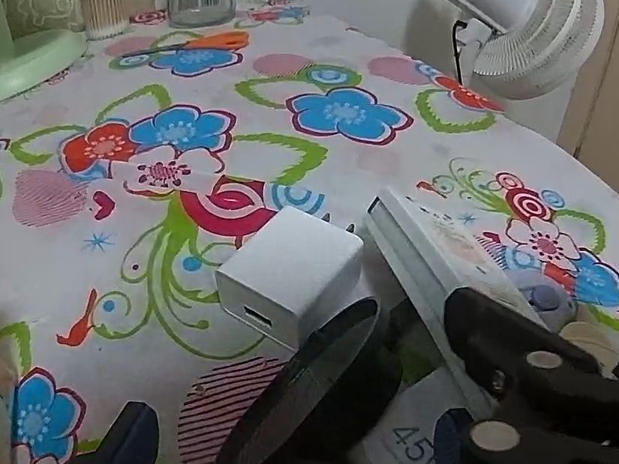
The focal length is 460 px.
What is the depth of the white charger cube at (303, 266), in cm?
17.9
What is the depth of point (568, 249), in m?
0.21
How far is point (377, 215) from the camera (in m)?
0.18
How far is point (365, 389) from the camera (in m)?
0.12
